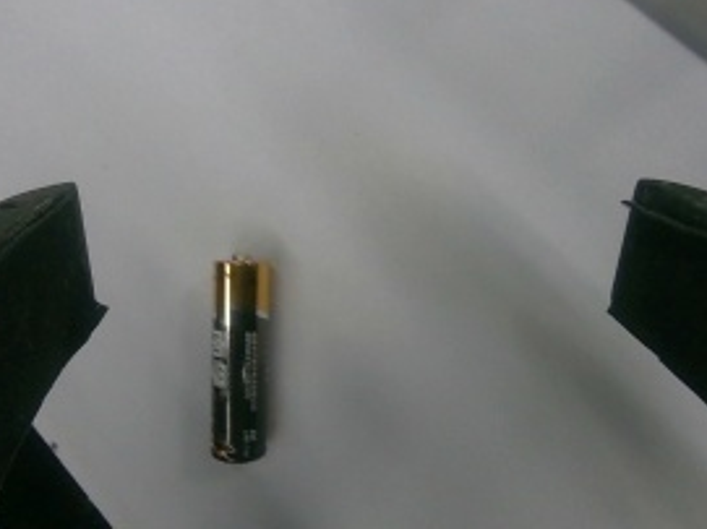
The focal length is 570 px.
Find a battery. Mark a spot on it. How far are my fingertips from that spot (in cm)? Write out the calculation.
Where the fingertips would meet: pixel (354, 249), depth ≈ 11.2 cm
Battery: pixel (243, 274), depth ≈ 13.9 cm
Ahead = object depth - fingertip depth = 13.9 - 11.2 = 2.7 cm
Right of the fingertips ≈ -2.5 cm
Down from the fingertips ≈ 0.8 cm
Total distance = sqrt(ahead^2 + right^2 + down^2) = sqrt(2.7^2 + (-2.5)^2 + 0.8^2) = 3.8 cm
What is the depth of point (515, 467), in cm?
13.2
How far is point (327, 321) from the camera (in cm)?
14.5
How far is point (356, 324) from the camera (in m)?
0.14
